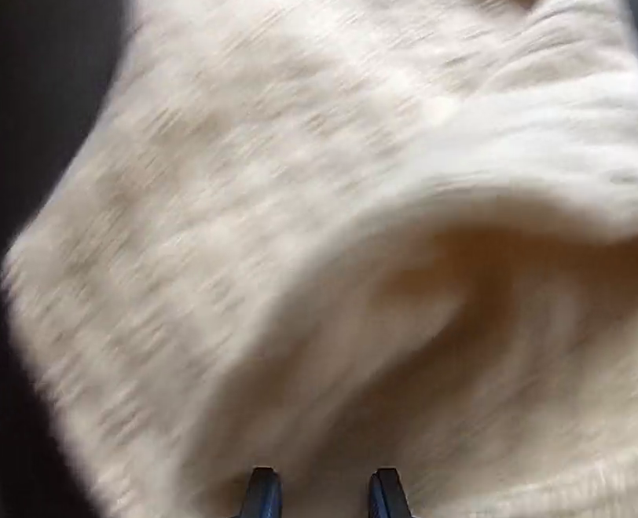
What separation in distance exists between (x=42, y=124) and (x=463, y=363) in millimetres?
218

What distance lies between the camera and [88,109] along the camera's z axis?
20.8cm

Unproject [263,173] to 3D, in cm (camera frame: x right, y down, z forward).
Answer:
(-1.9, -3.1, 16.8)

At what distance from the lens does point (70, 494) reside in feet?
0.476

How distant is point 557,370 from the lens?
118 mm

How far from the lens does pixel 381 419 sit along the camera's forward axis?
0.389ft

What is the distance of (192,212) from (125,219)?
29mm

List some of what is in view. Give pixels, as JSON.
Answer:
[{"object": "cream sweater", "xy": [373, 214]}]

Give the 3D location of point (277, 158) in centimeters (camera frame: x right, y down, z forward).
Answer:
(-1.4, -3.6, 17.0)

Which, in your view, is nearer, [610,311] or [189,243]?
[610,311]

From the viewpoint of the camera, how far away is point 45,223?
18.1 cm

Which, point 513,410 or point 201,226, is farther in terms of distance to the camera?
point 201,226

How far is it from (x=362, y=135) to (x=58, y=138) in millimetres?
143

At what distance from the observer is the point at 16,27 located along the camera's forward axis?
0.796ft

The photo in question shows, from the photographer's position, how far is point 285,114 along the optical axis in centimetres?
17.6

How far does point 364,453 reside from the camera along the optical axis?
0.383ft

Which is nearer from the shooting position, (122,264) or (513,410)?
(513,410)

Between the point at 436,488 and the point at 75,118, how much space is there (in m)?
0.217
